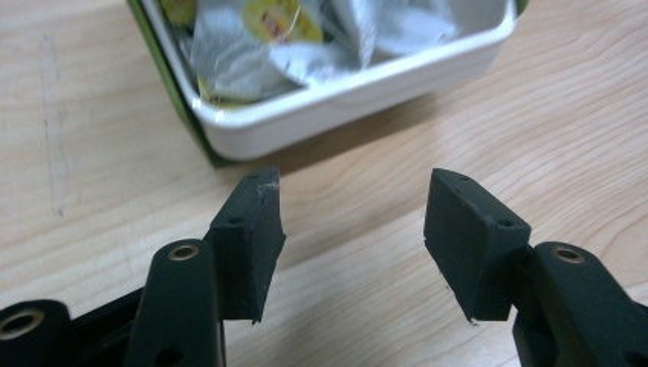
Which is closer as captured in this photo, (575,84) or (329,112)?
(329,112)

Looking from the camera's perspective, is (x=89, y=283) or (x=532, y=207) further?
(x=532, y=207)

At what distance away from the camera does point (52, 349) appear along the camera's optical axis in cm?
5.0

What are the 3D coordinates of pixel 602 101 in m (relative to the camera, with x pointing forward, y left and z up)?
(0.201, -0.170, 0.050)

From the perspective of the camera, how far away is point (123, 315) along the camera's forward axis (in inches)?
2.54

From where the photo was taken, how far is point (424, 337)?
131mm

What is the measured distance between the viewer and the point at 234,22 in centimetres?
13.2

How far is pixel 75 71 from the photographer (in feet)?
0.69

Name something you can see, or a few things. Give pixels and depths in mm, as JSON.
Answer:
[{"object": "white tray", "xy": [344, 92], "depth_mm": 117}]

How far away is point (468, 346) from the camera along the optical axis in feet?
0.42

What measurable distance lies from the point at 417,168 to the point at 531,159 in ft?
0.20

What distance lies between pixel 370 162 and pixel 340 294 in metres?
0.07

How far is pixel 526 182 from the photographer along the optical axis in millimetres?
170

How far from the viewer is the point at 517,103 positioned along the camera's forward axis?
0.20m

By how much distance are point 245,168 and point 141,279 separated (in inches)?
2.70

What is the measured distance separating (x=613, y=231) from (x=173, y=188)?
0.21m

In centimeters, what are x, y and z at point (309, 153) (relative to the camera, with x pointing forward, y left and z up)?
(17.9, 0.8, 1.6)

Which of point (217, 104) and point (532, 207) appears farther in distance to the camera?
point (532, 207)
